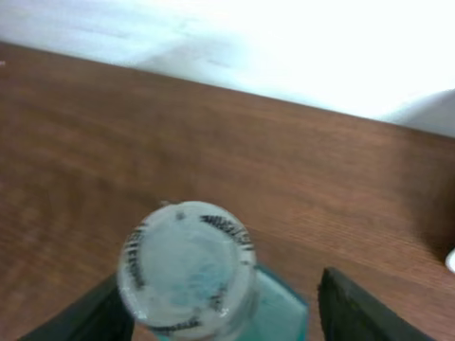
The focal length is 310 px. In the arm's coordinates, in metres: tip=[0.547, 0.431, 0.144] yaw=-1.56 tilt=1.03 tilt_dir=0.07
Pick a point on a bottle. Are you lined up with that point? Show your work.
Bottle: at (187, 270)
Where the gripper would land if lowered straight down: (226, 282)
Gap right in the image ≈ -0.005 m
Gap up in the image ≈ -0.005 m (measured in the arm's xy plane; from this camera angle, the point appears above the landing spot)
Image right, in the arm's axes = (cos(yaw), sin(yaw)) = (cos(-1.56), sin(-1.56)) = (0.011, -1.000)
Image up, in the arm's axes = (-sin(yaw), cos(yaw)) = (1.000, 0.011)
Move = gap right × image right + gap up × image up = -0.005 × (0.011, -1.000) + (-0.005) × (1.000, 0.011) = (-0.005, 0.005) m
New position = tip + move = (0.547, 0.431) + (-0.005, 0.005) = (0.542, 0.436) m
Length of the move = √((-0.005)² + 0.005²) = 0.007 m
Lined up (within 0.02 m)? 0.007 < 0.02, so yes
